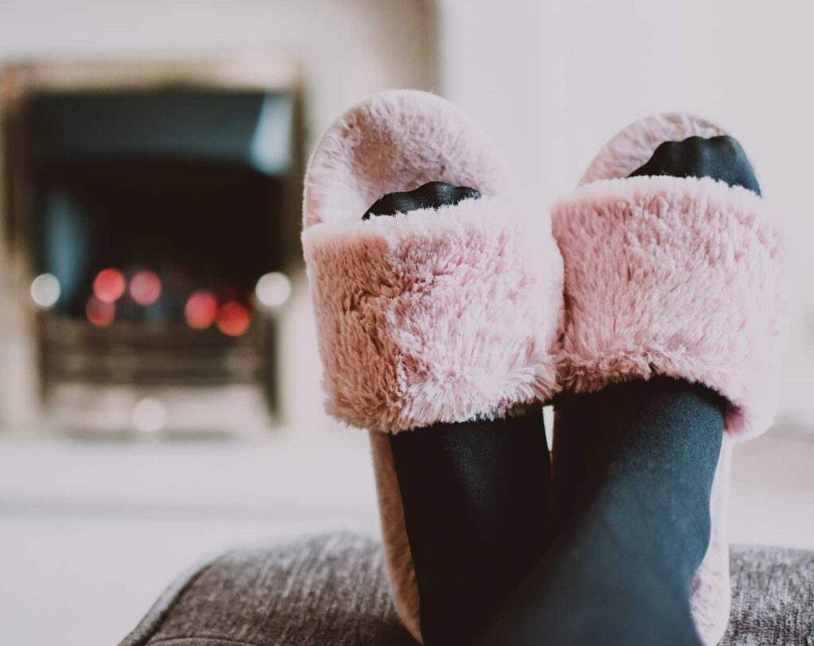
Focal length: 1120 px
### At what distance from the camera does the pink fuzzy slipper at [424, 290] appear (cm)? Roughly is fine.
Around 47 cm.

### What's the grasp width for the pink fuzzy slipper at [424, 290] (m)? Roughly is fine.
Around 0.11 m.

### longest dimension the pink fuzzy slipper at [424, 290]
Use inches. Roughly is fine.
Around 9 in.

